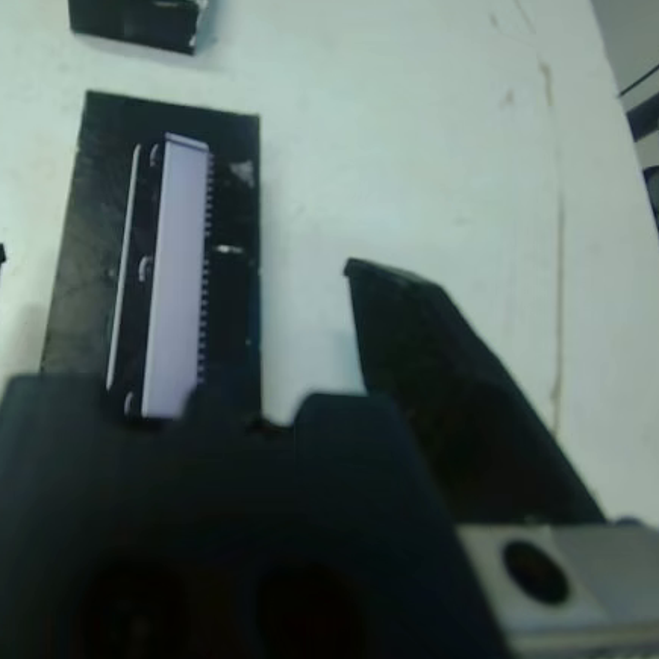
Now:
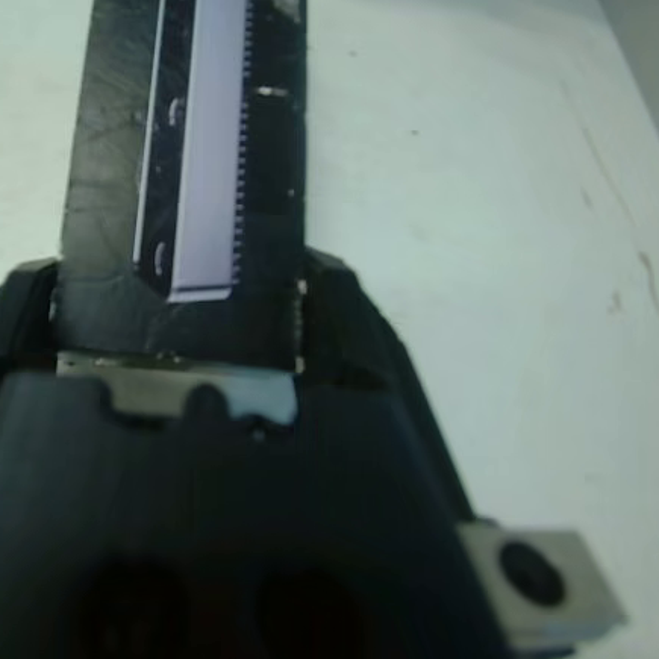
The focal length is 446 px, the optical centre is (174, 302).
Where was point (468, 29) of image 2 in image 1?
out of view
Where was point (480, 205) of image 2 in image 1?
[390, 22]
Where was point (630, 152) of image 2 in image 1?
out of view
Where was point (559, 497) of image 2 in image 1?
[430, 235]
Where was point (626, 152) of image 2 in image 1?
out of view
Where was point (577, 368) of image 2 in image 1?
[462, 146]
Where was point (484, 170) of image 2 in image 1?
out of view
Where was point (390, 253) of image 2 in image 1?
[302, 59]
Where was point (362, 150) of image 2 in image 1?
out of view
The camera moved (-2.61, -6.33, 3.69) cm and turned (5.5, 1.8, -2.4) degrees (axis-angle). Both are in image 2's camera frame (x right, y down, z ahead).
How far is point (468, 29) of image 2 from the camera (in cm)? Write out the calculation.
Same point in image 1: out of view, so can't triangulate
Depth ≈ 22.7 cm
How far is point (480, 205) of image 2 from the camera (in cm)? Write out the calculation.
Same point in image 1: (390, 22)
Lens distortion: small
Without the rotation = (390, 22) rotated by (-5.5, -1.8, 2.4) degrees = (372, 90)
Shift in y = 90 - 205 = -115 px
Pixels from centre = 90 - 302 = -212 px
Depth = (focal length × move down - pixels from centre × move ahead) / shift = (446 × (-6.33) - (-212) × 3.69) / (-115) = (-2823.18 - (-782.28)) / (-115) = -2040.9 / (-115) = 17.7 cm
